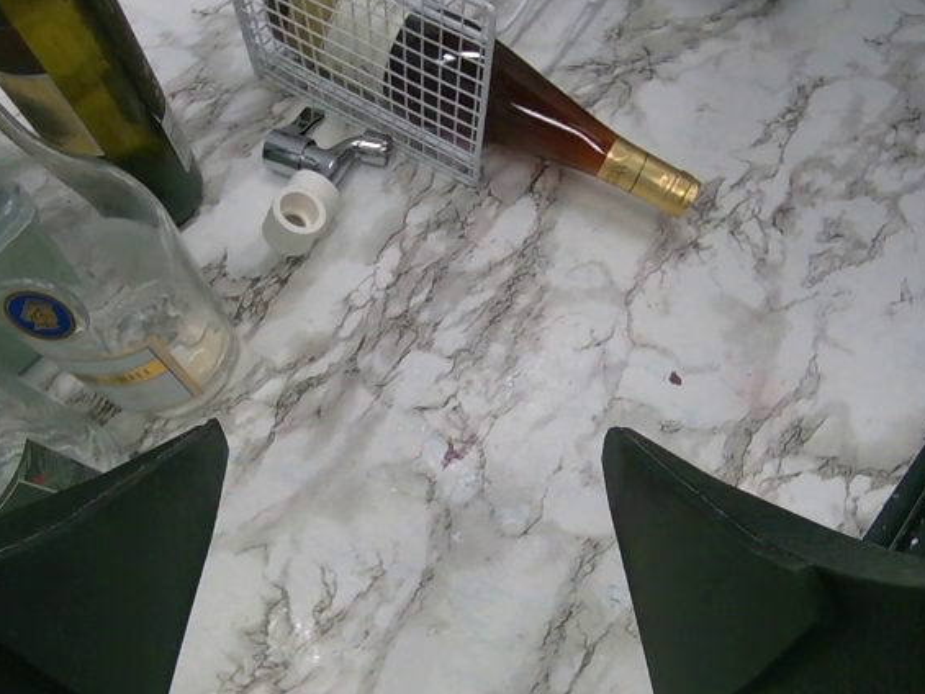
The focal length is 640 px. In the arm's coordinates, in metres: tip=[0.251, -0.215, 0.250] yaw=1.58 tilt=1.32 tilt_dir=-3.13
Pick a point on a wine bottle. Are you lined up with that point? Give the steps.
Wine bottle: at (46, 25)
Spot straight below the gripper: (428, 574)
Offset right in the image ~ -0.179 m
Offset up in the image ~ 0.224 m
Image right, in the arm's axes = (cos(yaw), sin(yaw)) = (cos(1.58), sin(1.58)) = (-0.009, 1.000)
Image up, in the arm's axes = (-sin(yaw), cos(yaw)) = (-1.000, -0.009)
Move = offset right * image right + offset up * image up = -0.179 * (-0.009, 1.000) + 0.224 * (-1.000, -0.009) = (-0.222, -0.181) m
New position = tip + move = (0.251, -0.215) + (-0.222, -0.181) = (0.029, -0.396) m
Distance to move = sqrt((-0.222)**2 + (-0.181)**2) = 0.286 m
Lined up (within 0.02 m)? 0.286 >= 0.02, so no
